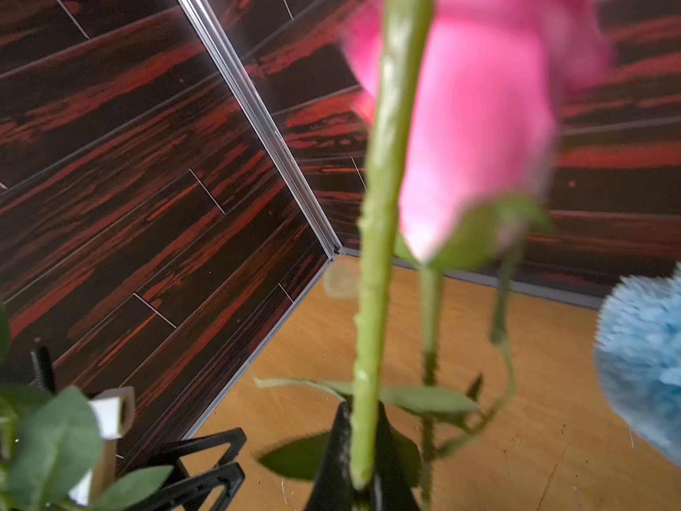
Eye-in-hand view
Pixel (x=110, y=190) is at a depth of 0.53 m.
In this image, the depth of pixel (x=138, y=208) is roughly 0.56 m.
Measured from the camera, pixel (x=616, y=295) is 0.12 m away.
